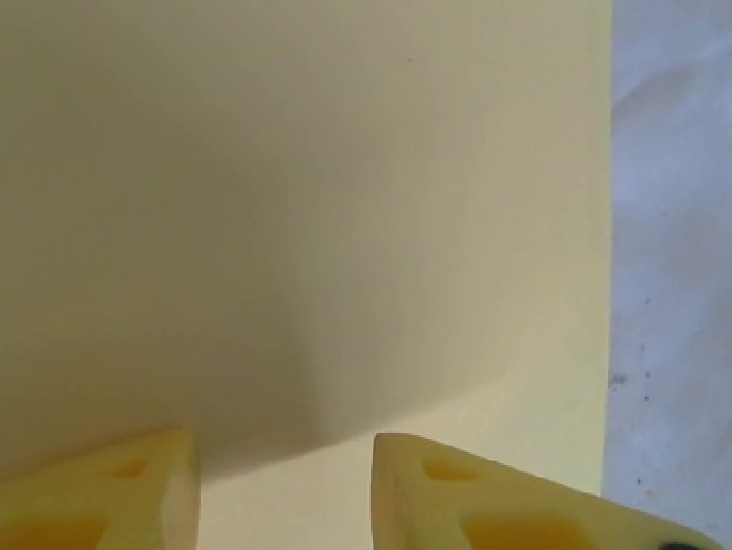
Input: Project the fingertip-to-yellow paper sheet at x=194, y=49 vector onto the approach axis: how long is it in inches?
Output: 0.3
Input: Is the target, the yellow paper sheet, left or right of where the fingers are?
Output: left
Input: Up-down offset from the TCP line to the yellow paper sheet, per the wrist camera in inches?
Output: up by 2.0
